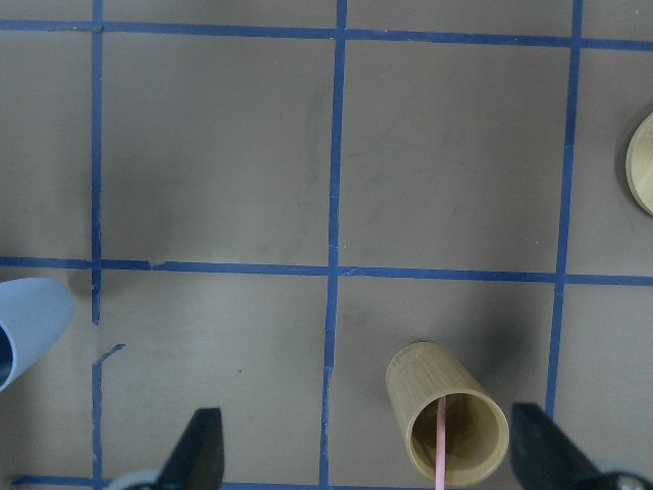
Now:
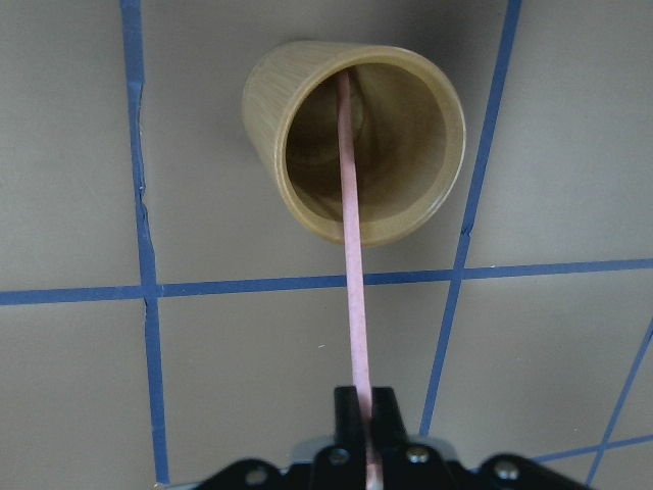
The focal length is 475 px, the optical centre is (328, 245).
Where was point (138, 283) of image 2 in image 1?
[317, 483]
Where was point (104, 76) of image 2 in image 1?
[313, 363]
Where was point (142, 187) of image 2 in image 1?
[326, 424]
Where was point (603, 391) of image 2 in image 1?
out of view
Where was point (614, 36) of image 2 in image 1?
[639, 328]
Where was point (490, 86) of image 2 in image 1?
[548, 363]
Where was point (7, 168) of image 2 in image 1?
[257, 412]
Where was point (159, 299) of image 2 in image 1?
out of view
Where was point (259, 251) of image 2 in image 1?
[393, 468]
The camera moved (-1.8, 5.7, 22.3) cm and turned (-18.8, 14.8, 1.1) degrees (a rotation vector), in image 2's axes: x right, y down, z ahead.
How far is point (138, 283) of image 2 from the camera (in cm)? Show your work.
Match in image 1: (317, 483)
Lens distortion: small
With the camera's turn undone = (317, 483) rotated by (18.8, -14.8, -1.1) degrees = (200, 316)
Disparity in x = 200 − 138 = 62 px
Pixels from centre = 200 − 328 = -128 px
Depth = (focal length × move right − pixels from centre × move ahead) / disparity = (475 × (-1.8) − (-128) × 22.3) / 62 = (-855 − (-2854.4)) / 62 = 1999.4 / 62 = 32.2 cm
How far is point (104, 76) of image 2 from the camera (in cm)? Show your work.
Match in image 1: (313, 363)
Lens distortion: small
With the camera's turn undone = (313, 363) rotated by (18.8, -14.8, -1.1) degrees = (188, 207)
Disparity in y = 207 − 76 = 131 px
Pixels from centre = 207 − 245 = -38 px
Depth = (focal length × move down − pixels from centre × move ahead) / disparity = (475 × 5.7 − (-38) × 22.3) / 131 = (2707.5 − (-847.4)) / 131 = 3554.9 / 131 = 27.1 cm
